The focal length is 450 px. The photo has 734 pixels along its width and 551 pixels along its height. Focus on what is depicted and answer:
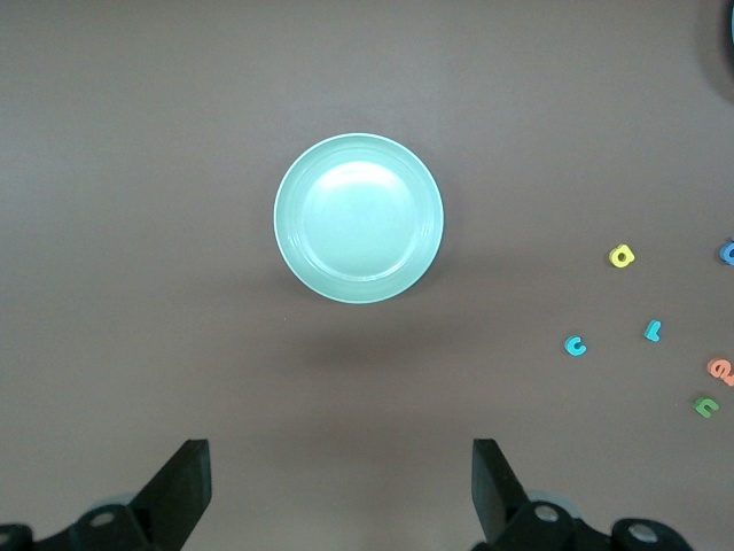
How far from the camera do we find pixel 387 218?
53.4cm

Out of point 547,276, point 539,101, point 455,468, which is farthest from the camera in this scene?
point 455,468

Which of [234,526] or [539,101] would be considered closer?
[539,101]

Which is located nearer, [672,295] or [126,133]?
[126,133]

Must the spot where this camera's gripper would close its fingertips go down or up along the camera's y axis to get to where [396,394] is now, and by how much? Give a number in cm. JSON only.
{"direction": "down", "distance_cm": 8.9}

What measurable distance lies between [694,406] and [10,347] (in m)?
0.912

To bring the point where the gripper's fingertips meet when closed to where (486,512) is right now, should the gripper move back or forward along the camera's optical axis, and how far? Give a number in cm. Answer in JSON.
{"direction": "back", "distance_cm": 3.5}

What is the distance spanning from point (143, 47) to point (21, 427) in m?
0.527

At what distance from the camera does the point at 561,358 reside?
0.578 meters

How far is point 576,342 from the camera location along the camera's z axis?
569mm

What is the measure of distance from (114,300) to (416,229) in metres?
0.395

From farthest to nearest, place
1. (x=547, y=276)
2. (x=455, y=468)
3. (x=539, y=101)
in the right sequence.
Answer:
(x=455, y=468)
(x=547, y=276)
(x=539, y=101)

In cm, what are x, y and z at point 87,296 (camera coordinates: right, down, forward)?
(-36.3, 2.1, 56.6)

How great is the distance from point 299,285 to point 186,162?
0.200 m

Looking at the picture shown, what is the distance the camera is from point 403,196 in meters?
0.528

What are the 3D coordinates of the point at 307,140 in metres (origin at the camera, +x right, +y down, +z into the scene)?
(-0.074, -0.165, 0.524)

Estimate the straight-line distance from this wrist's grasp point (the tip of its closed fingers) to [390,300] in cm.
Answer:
40.2

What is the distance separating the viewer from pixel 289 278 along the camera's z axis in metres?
0.559

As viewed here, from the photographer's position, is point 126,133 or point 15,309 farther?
point 15,309

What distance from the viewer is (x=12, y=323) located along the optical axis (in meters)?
0.574

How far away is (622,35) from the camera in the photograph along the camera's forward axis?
1.632ft

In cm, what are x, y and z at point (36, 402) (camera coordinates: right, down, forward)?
(-45.3, 16.5, 59.7)

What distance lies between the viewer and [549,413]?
23.41 inches

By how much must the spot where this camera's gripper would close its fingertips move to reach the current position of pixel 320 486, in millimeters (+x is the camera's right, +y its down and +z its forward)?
(-60, 226, 456)

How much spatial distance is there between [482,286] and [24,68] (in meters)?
0.597

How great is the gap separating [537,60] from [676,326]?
0.377 metres

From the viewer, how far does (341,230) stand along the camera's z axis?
0.538 meters
